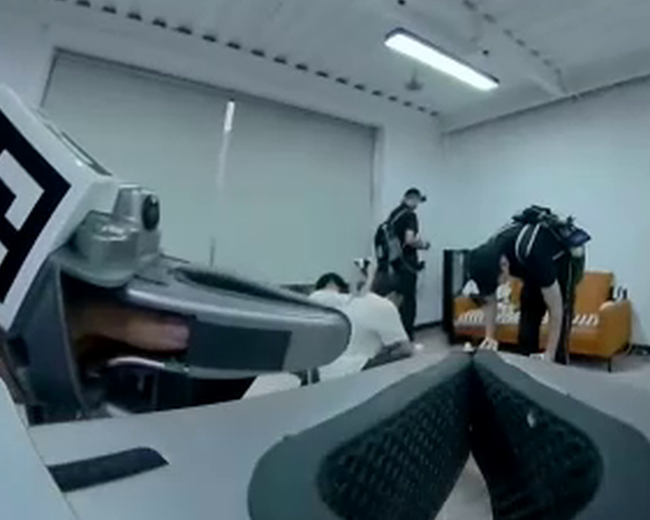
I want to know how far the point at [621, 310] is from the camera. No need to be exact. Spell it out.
two hundred thirty-one centimetres
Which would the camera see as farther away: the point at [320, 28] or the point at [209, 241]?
the point at [209, 241]
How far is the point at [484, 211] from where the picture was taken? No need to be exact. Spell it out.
three hundred eighty-four centimetres
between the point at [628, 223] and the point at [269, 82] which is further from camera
the point at [269, 82]
